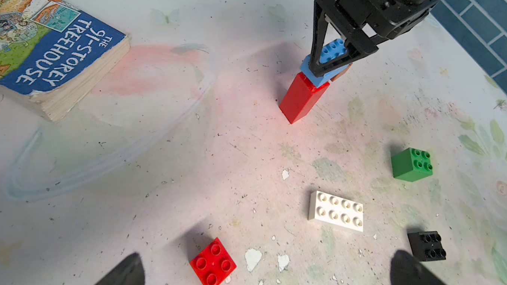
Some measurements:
the move, not forward, that aims the claw at the book located at (30, 43) in inches?
Answer: left 10.6 inches, then up 1.0 inches
Please estimate how far the book located at (30, 43) lies ahead of the gripper tips along its pointing axis. Give it in inches.
Answer: about 8.9 inches
